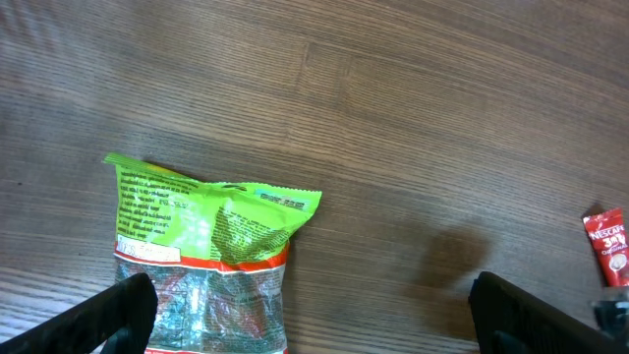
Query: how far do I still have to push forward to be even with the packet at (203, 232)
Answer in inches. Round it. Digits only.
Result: 4
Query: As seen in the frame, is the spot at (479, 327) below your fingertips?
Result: yes
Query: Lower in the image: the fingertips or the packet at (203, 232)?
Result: the fingertips
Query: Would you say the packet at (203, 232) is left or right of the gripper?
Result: left
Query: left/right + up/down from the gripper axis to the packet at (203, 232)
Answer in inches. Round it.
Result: left 3 / down 2
